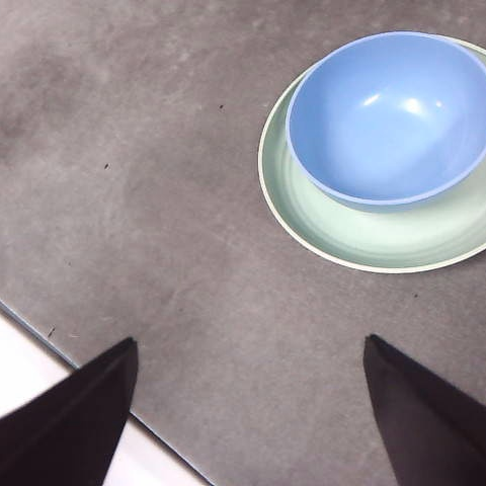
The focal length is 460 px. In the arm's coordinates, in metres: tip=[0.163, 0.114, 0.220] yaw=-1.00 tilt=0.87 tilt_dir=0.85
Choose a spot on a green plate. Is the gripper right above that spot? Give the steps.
Green plate: pixel (434, 235)
Where the gripper would land: (346, 420)
Error right in the image: about 0.073 m
Error up in the image: about 0.121 m
Image right, in the arm's axes = (cos(yaw), sin(yaw)) = (cos(-1.00), sin(-1.00)) = (0.540, -0.841)
Image up, in the arm's axes = (-sin(yaw), cos(yaw)) = (0.841, 0.540)
Move = error right * image right + error up * image up = 0.073 * (0.540, -0.841) + 0.121 * (0.841, 0.540) = (0.141, 0.004) m
New position = tip + move = (0.163, 0.114) + (0.141, 0.004) = (0.304, 0.118) m
Distance to move = sqrt(0.141^2 + 0.004^2) = 0.141 m
Lined up (within 0.02 m)? 0.141 >= 0.02, so no
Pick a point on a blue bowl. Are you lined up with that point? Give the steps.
Blue bowl: pixel (394, 118)
Where the gripper would land: (346, 420)
Error right in the image: about 0.059 m
Error up in the image: about 0.226 m
Image right, in the arm's axes = (cos(yaw), sin(yaw)) = (cos(-1.00), sin(-1.00)) = (0.540, -0.841)
Image up, in the arm's axes = (-sin(yaw), cos(yaw)) = (0.841, 0.540)
Move = error right * image right + error up * image up = 0.059 * (0.540, -0.841) + 0.226 * (0.841, 0.540) = (0.222, 0.072) m
New position = tip + move = (0.163, 0.114) + (0.222, 0.072) = (0.385, 0.186) m
Distance to move = sqrt(0.222^2 + 0.072^2) = 0.233 m
Lined up (within 0.02 m)? 0.233 >= 0.02, so no
